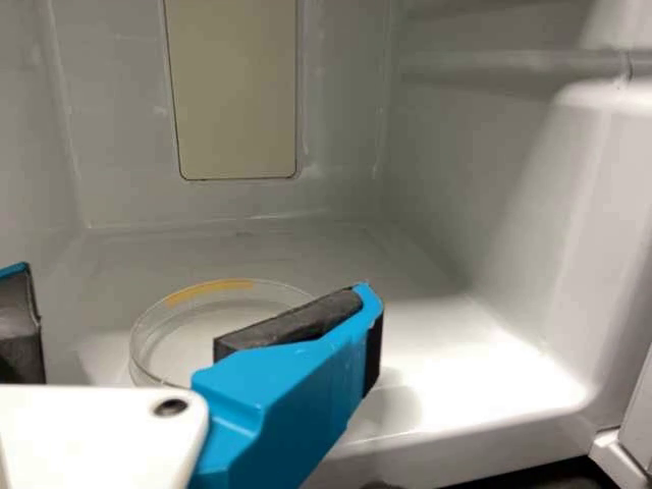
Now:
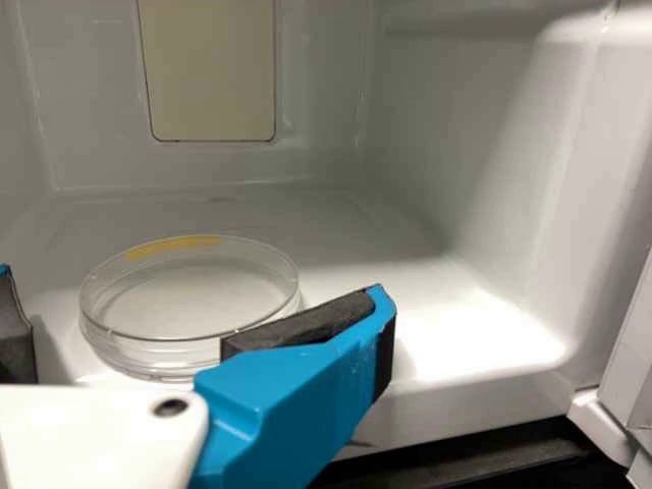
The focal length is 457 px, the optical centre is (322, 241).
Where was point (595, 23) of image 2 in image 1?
[609, 92]
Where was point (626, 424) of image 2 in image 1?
[647, 467]
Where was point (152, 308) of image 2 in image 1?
[193, 352]
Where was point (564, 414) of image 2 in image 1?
[586, 454]
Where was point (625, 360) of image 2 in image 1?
[642, 405]
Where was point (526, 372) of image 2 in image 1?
[549, 416]
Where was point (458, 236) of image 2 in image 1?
[478, 276]
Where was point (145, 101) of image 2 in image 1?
[174, 143]
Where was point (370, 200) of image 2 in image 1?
[388, 234]
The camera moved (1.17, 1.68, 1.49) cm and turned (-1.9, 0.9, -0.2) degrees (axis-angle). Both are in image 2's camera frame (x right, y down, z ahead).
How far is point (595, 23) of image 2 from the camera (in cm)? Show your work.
Same point in image 1: (609, 92)
Lens distortion: small
Corrected for the turn = (609, 92) rotated by (1.9, -0.9, 0.2) degrees = (603, 78)
Parallax in y = 78 - 23 = 55 px
Pixels from centre = 78 - 241 = -163 px
Depth = (focal length * move down - pixels from centre * move ahead) / parallax = (457 * 1.68 - (-163) * 1.49) / 55 = (767.76 - (-242.87)) / 55 = 1010.63 / 55 = 18.4 cm
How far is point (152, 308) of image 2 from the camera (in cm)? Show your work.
Same point in image 1: (193, 352)
Lens distortion: small
Corrected for the turn = (193, 352) rotated by (1.9, -0.9, 0.2) degrees = (186, 336)
Parallax in x = 186 - 152 = 34 px
Pixels from centre = 186 - 322 = -136 px
Depth = (focal length * move right - pixels from centre * move ahead) / parallax = (457 * 1.17 - (-136) * 1.49) / 34 = (534.69 - (-202.64)) / 34 = 737.33 / 34 = 21.7 cm
